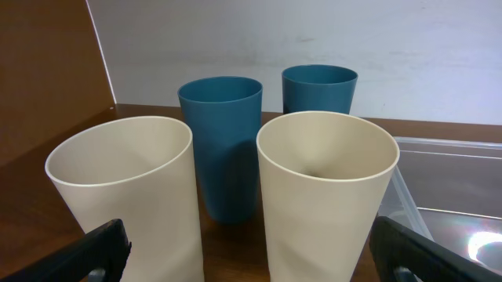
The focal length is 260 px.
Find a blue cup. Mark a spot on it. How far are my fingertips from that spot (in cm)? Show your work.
Where the fingertips would meet: at (249, 231), depth ≈ 9.5 cm
Blue cup: at (223, 168), depth ≈ 27.4 cm
Forward = object depth − fingertip depth = 27.4 − 9.5 = 17.9 cm
Right of the fingertips ≈ -2.9 cm
Down from the fingertips ≈ -0.4 cm
Distance = √(forward² + right² + down²) = √(17.9² + (-2.9)² + (-0.4)²) = 18.1 cm
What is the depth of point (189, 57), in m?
0.614
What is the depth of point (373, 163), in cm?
18.3
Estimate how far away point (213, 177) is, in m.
0.283
